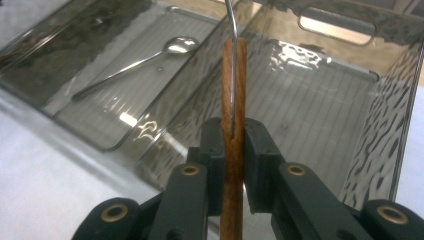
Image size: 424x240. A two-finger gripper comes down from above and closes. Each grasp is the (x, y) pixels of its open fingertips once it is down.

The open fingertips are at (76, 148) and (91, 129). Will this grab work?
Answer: Yes

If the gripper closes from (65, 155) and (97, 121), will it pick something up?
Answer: Yes

